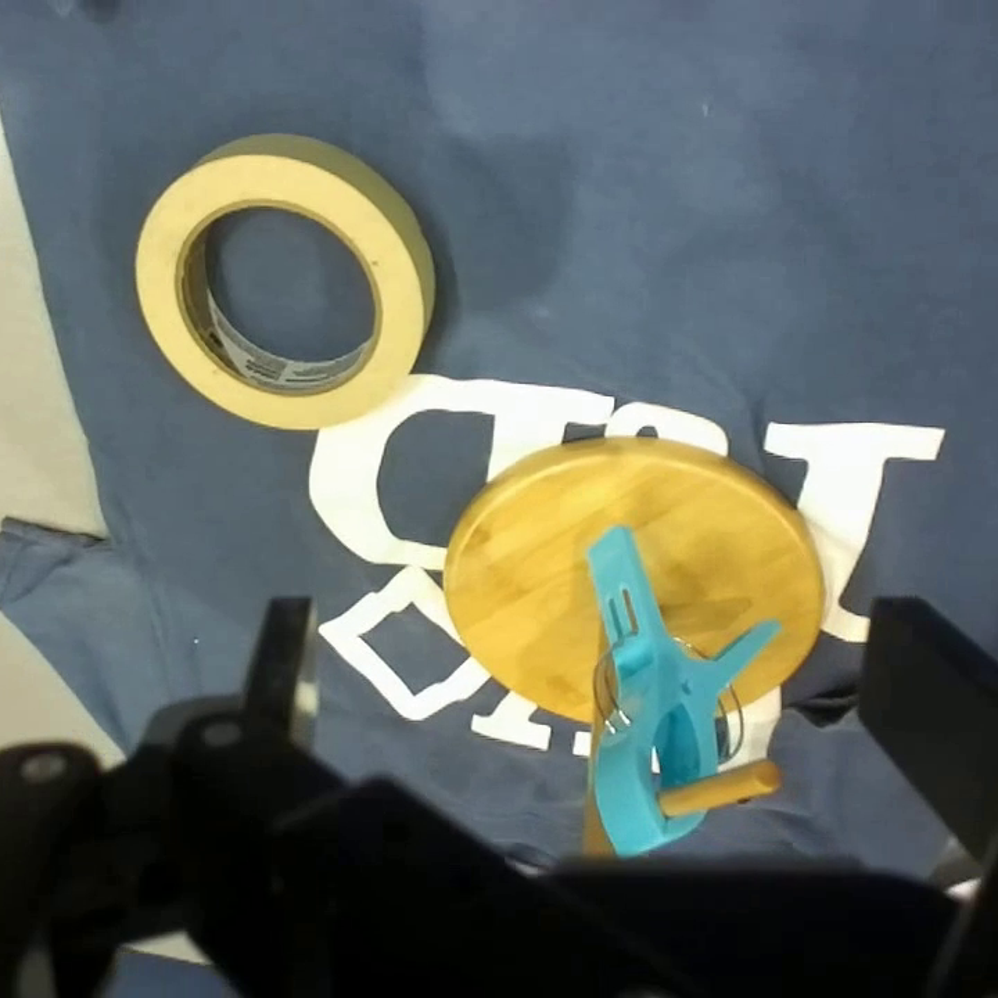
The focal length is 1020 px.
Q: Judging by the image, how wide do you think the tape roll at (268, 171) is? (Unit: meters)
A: roughly 0.110 m
